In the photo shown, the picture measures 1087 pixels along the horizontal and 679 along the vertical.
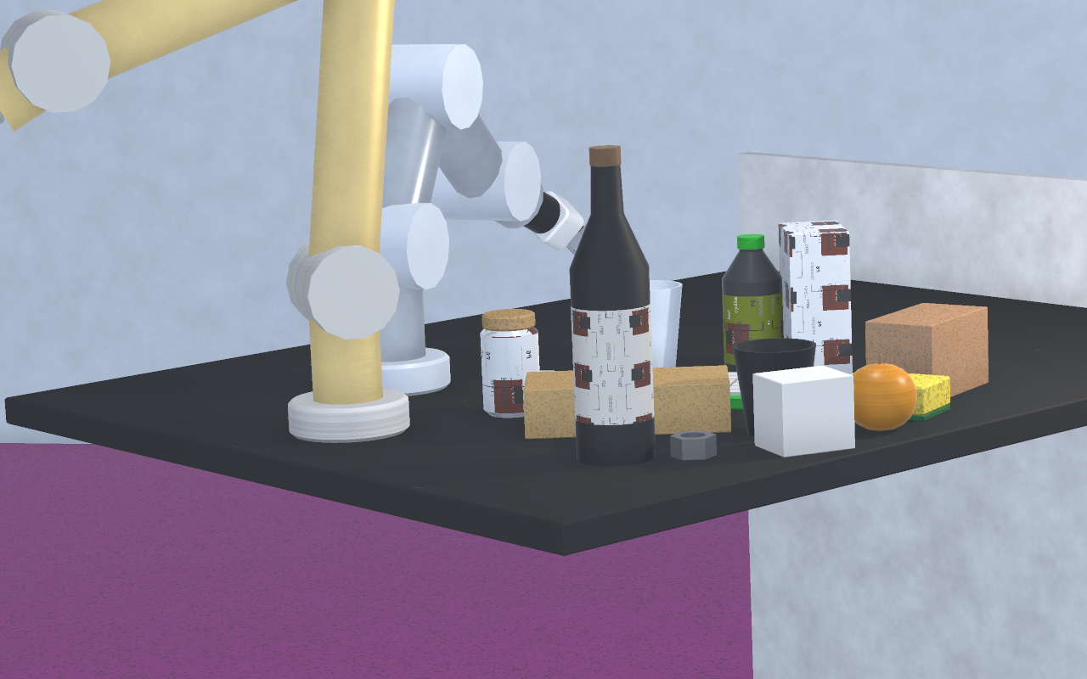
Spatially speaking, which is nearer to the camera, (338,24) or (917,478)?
(338,24)

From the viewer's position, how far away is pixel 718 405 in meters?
2.960

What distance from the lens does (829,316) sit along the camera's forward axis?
10.477 ft

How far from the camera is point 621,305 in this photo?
9.201 ft

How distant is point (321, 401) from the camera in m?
3.017

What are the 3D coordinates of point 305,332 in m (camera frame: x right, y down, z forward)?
(-0.475, -0.014, 5.934)

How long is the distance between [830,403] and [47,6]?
3425mm

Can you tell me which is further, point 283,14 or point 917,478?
point 283,14

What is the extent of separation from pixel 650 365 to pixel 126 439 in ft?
2.035

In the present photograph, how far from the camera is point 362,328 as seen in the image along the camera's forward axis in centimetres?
298.3

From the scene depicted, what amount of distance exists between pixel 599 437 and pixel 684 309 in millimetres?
915

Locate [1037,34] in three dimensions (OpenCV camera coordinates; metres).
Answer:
(0.911, -0.563, 5.486)

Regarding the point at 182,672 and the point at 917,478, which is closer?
the point at 917,478

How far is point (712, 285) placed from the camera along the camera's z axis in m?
3.908

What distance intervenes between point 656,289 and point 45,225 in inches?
116.70

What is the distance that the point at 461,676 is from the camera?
4.306m

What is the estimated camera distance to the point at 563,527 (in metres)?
2.607
